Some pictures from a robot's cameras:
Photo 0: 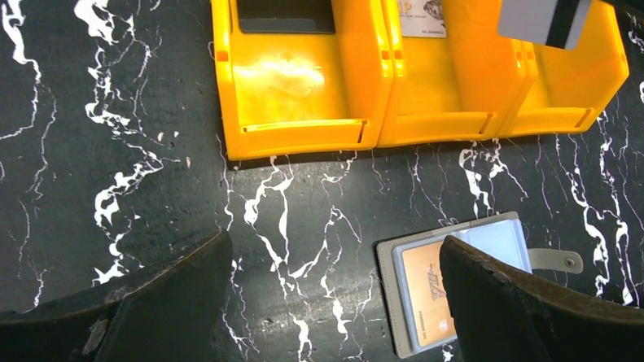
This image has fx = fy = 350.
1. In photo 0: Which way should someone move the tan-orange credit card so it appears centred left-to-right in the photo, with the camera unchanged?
left
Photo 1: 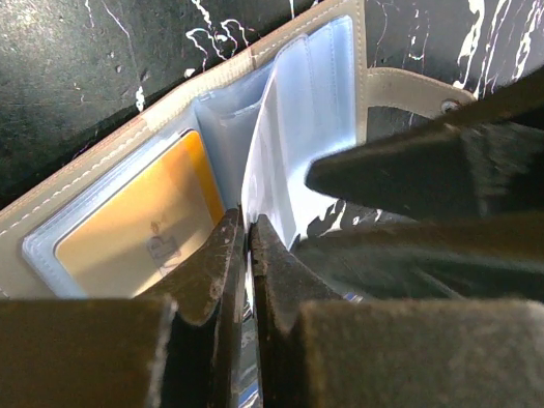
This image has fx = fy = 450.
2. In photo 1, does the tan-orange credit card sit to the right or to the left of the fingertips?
left
